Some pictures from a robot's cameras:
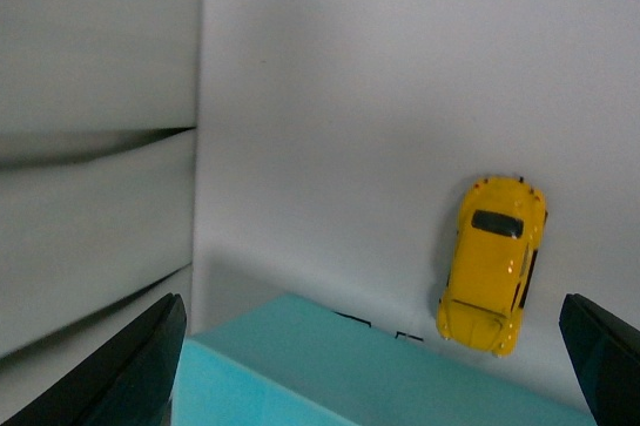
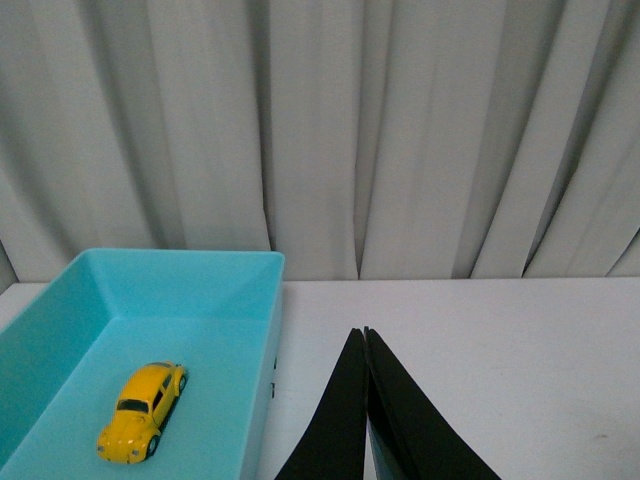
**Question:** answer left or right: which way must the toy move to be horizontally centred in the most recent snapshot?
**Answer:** Right.

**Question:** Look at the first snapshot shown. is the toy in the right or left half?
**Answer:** Right.

